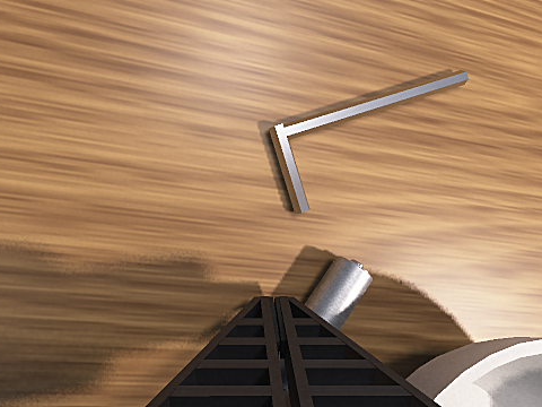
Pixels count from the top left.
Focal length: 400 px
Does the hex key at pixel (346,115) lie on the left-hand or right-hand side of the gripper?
right
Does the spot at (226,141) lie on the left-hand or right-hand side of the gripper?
left
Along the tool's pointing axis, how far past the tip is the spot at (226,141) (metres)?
roughly 0.02 m
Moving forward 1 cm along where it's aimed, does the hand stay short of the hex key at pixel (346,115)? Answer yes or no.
yes
